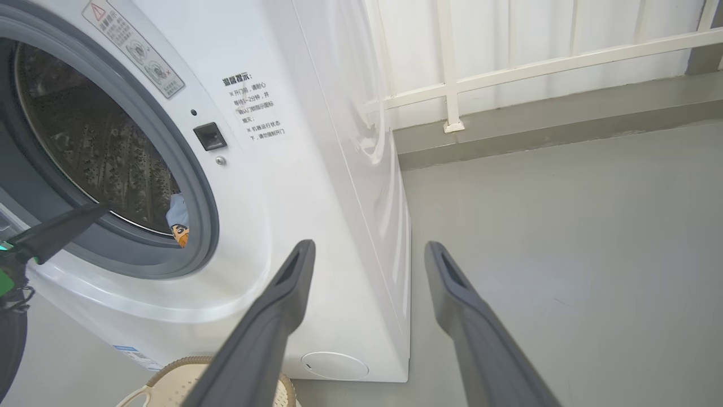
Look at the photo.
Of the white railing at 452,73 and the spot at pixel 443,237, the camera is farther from the white railing at 452,73.
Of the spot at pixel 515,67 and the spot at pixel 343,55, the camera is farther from the spot at pixel 515,67.
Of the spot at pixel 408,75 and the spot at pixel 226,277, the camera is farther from the spot at pixel 408,75.
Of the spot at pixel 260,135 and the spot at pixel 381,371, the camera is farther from the spot at pixel 381,371.
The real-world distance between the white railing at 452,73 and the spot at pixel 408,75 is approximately 14.2 centimetres.
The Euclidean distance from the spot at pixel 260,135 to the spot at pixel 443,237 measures 57.9 centimetres.
